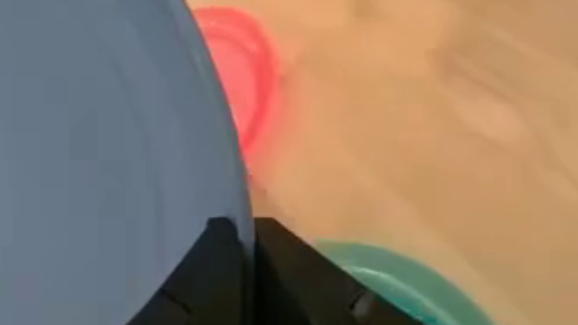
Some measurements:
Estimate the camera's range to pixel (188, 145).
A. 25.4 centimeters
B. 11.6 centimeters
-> B
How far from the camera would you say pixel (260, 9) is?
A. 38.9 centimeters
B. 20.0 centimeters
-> A
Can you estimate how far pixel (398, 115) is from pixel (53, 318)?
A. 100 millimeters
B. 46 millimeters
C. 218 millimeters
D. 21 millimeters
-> C
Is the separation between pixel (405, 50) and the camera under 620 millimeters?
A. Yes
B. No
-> A
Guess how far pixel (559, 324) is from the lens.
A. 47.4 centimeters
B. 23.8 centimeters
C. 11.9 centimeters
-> B
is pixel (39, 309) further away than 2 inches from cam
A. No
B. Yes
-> B
